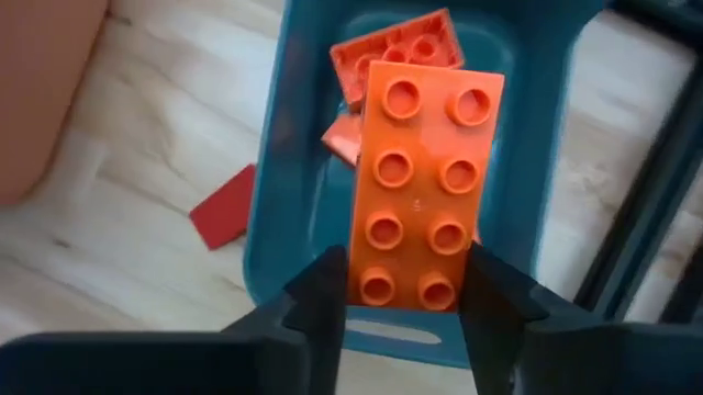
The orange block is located 0.034 metres from the end effector's fingertips.
